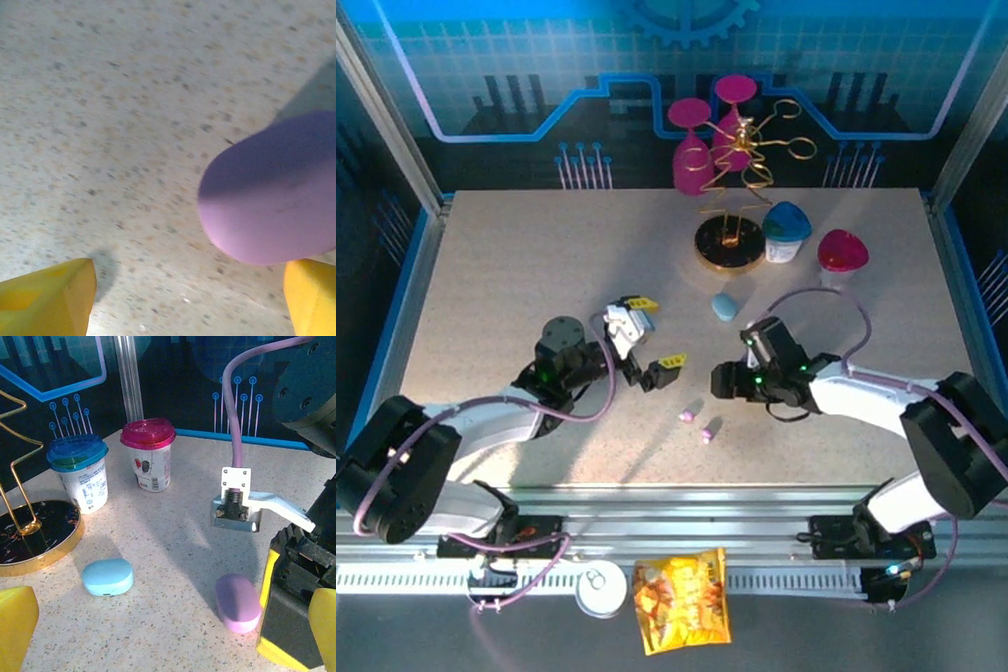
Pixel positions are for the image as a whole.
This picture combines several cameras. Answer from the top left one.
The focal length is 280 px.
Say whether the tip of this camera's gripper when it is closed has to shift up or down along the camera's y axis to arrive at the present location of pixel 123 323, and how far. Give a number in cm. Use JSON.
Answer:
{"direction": "down", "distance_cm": 4.3}

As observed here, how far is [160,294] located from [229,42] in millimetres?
116

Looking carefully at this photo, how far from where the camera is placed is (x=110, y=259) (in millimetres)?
142

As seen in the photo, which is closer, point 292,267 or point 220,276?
point 292,267

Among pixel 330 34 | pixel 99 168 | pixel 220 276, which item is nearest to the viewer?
pixel 330 34

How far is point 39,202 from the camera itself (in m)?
0.167

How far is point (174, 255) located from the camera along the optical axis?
0.409 feet

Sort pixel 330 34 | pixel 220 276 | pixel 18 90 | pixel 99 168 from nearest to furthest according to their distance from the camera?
pixel 330 34
pixel 220 276
pixel 99 168
pixel 18 90

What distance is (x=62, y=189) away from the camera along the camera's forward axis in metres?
0.158

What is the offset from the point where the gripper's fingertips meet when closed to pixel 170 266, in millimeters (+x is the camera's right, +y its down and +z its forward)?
(-6, 10, 33)

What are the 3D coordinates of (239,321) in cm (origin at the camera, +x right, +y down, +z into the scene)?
(3.0, 6.4, 11.1)

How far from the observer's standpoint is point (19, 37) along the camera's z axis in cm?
17.3

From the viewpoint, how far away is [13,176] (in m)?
0.178

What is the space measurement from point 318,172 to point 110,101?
10.4 centimetres

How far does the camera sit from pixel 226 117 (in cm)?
11.2

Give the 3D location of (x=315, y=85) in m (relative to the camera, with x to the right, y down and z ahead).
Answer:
(0.054, -0.030, 0.097)

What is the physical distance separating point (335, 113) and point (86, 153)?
0.117 meters

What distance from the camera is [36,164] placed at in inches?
6.59

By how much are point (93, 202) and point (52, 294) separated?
80 mm

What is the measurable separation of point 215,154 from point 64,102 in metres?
0.093

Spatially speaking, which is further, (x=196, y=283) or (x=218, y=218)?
(x=196, y=283)

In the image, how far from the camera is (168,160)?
0.126 meters

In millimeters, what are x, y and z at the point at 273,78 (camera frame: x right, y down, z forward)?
(41, -34, 103)

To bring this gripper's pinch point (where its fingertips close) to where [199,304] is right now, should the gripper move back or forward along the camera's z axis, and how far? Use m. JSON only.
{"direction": "forward", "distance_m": 0.027}

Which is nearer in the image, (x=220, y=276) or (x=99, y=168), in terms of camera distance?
(x=220, y=276)

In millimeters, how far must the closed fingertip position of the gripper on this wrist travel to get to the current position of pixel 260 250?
25

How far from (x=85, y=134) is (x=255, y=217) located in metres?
0.104
